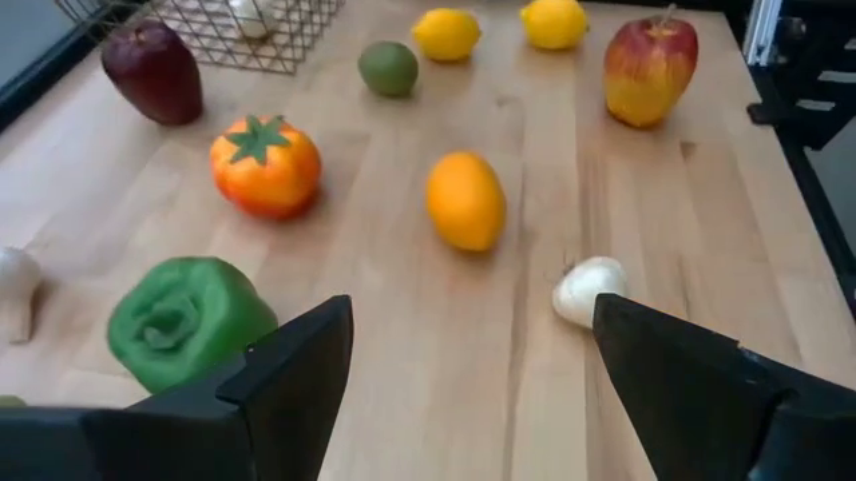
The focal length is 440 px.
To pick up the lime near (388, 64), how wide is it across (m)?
0.06 m.
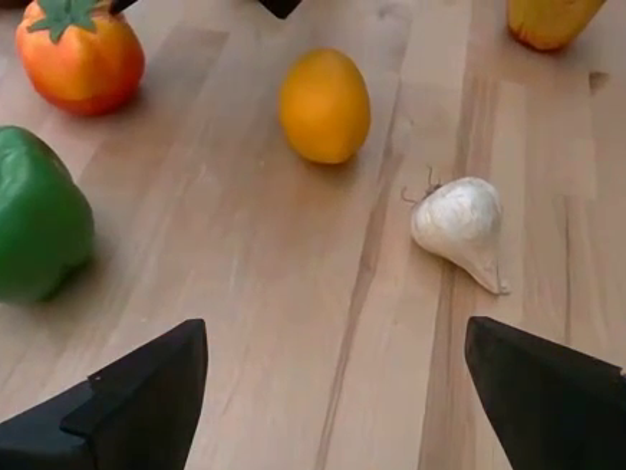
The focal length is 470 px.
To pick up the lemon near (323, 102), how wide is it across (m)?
0.05 m.
